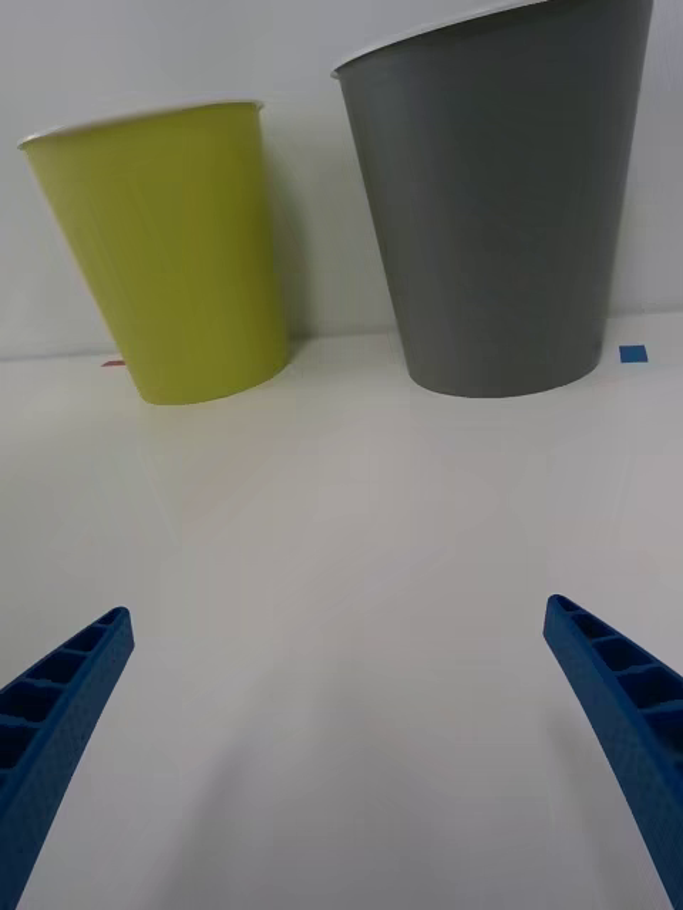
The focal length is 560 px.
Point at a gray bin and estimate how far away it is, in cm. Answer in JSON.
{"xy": [497, 215], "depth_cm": 34.6}
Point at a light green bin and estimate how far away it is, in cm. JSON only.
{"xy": [179, 256], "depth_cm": 45.2}
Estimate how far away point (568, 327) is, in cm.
38.8
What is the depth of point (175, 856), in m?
0.17
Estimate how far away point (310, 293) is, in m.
0.61
